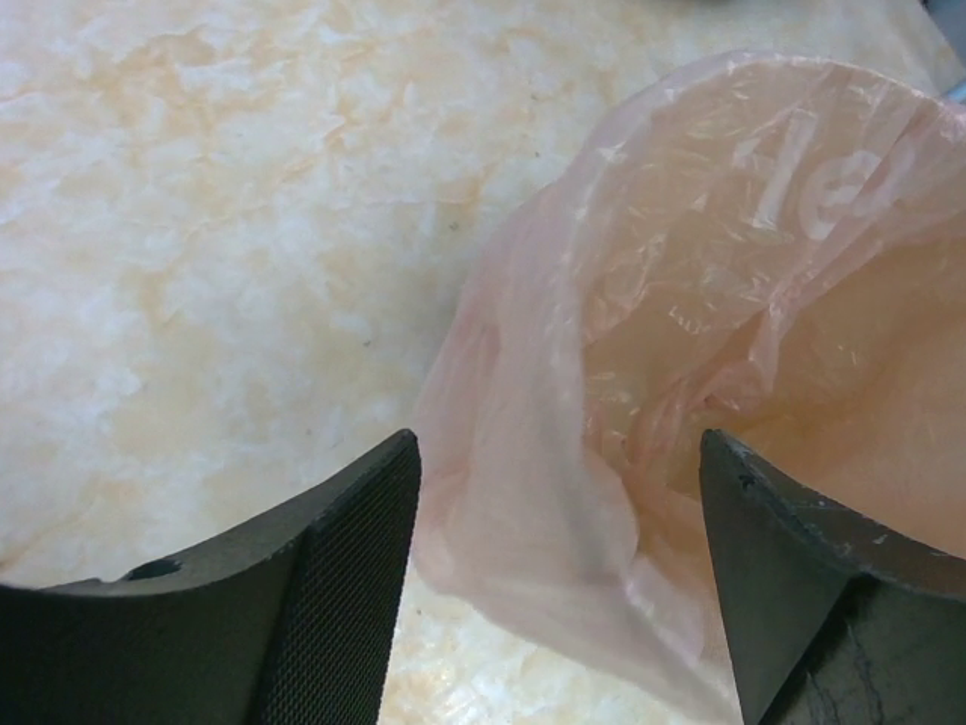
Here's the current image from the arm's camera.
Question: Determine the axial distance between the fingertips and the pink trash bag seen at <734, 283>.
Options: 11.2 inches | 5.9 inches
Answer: 5.9 inches

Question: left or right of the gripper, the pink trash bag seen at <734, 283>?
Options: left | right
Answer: right

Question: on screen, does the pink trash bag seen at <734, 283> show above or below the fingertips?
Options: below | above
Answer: above

